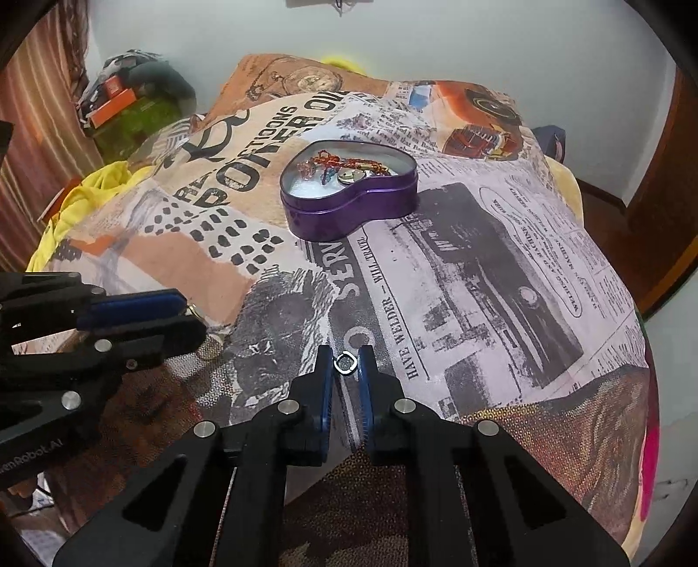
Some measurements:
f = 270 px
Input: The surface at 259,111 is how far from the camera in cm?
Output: 29.7
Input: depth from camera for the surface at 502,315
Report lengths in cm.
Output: 12.4
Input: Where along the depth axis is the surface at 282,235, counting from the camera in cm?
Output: 18.7
